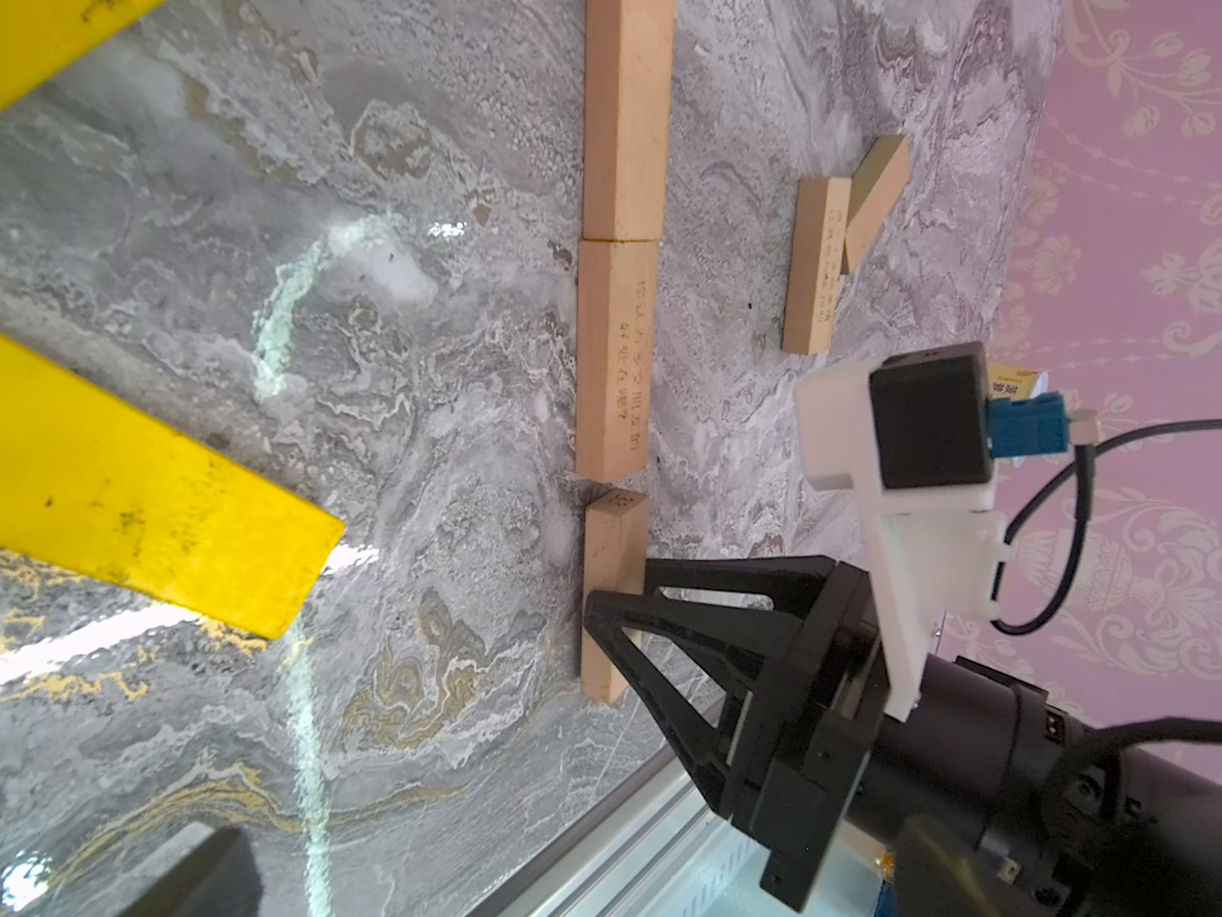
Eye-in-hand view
How much length does the plain wooden bar at [614, 263] have? Give it in inches. Answer in JSON.
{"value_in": 2.9}

Which is nearest the camera out of the plain wooden bar at [614, 263] and the tan wooden building block at [823, 193]? Answer in JSON.
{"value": "plain wooden bar"}

Next, the distance between the tan wooden building block at [823, 193] and the plain wooden bar at [614, 263]. Give it in inches. Answer in JSON.
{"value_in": 5.8}

